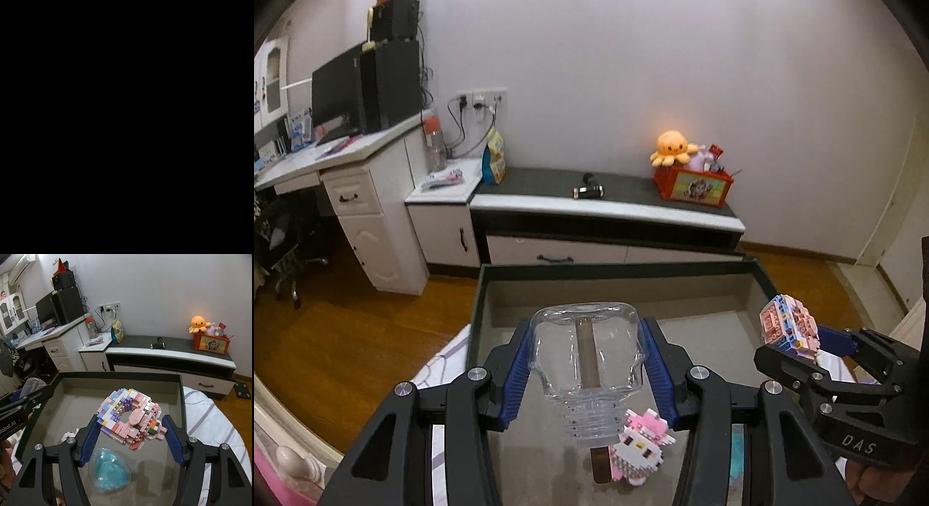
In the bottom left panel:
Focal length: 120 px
Estimate depth: the striped sheet @ (211, 424). (Unit: metres) Digits only. 0.165
Work out how far the spot at (185, 420) is from the camera's viewpoint. (Unit: metres) Digits only. 0.134
Say the depth of the spot at (126, 326). (Unit: metres) Digits only. 1.187
